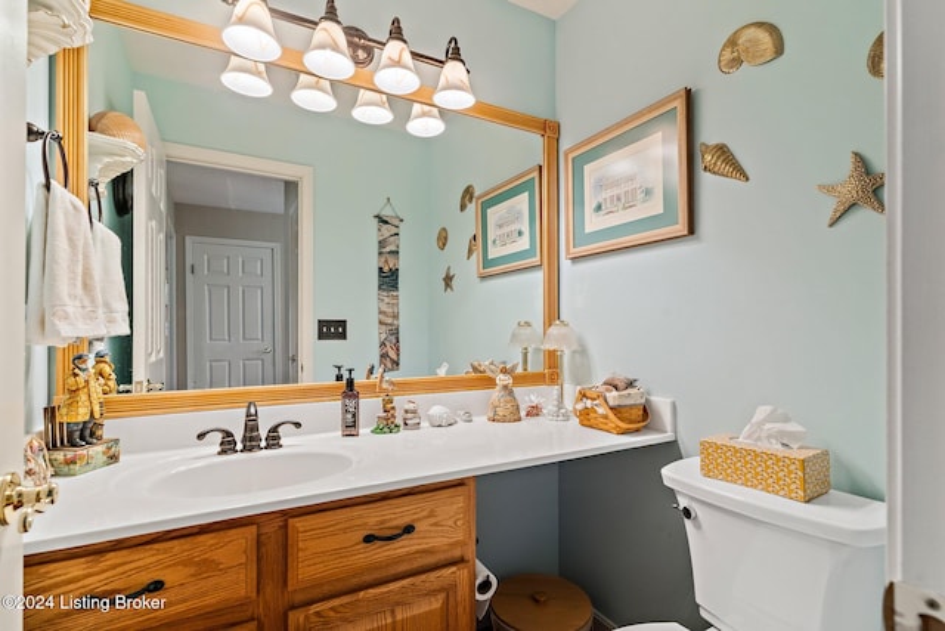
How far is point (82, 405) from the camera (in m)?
1.085
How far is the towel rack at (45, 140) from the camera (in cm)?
91.1
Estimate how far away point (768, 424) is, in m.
1.128
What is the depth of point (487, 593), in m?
1.544
